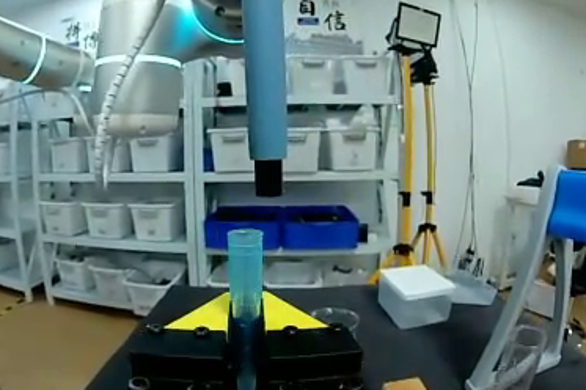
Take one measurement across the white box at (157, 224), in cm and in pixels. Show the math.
True size ≈ 25.1 cm
Edges: (155, 200), (160, 241)
Size in pixels = sqrt((160 - 155)^2 + (241 - 200)^2) = 41 px
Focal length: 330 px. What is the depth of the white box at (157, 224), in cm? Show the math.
Depth = focal length * true size / size in pixels = 330 * 25.1 / 41 = 202.0 cm
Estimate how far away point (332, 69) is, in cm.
178.2
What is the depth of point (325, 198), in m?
2.32
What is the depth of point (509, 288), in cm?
195.0
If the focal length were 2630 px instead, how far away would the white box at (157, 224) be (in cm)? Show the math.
Depth = focal length * true size / size in pixels = 2630 * 25.1 / 41 = 1610.1 cm
